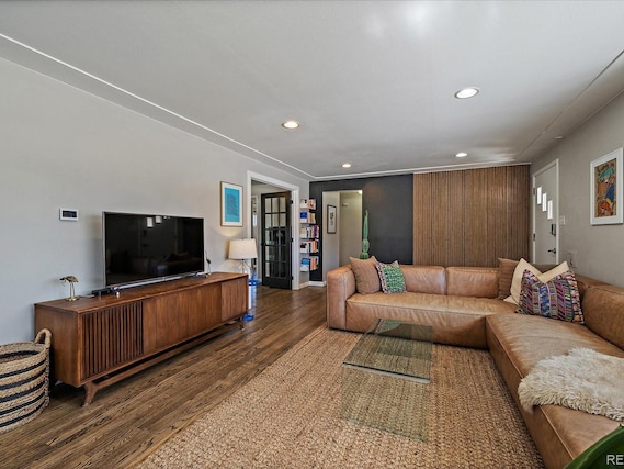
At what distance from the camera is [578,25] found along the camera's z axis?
1482mm

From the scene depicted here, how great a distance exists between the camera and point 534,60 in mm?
1798

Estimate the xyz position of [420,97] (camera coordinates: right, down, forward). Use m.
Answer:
(0.92, -1.15, 2.32)

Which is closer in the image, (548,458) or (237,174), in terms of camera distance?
(548,458)

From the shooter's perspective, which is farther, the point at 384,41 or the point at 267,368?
the point at 267,368

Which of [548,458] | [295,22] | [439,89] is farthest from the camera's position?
[439,89]

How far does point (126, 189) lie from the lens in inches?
106

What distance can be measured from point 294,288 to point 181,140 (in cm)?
346

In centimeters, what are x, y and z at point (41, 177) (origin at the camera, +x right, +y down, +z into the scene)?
(-196, -42, 216)

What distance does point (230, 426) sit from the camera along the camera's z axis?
1743 mm

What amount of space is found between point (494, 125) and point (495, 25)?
5.52ft

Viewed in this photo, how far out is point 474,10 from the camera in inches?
55.5

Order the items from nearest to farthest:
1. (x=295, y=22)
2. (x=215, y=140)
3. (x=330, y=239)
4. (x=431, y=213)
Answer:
(x=295, y=22)
(x=215, y=140)
(x=431, y=213)
(x=330, y=239)

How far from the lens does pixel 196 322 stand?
9.15 ft

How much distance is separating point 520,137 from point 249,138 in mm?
3259

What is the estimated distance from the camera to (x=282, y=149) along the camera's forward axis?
12.7 ft

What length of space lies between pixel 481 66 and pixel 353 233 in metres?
5.51

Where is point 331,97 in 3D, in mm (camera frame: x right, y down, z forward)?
(172, -1148, 2355)

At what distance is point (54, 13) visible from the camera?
5.12 ft

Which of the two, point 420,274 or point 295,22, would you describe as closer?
point 295,22

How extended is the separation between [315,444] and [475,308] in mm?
2087

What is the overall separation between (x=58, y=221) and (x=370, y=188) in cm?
463

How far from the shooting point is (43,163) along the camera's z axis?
2174mm
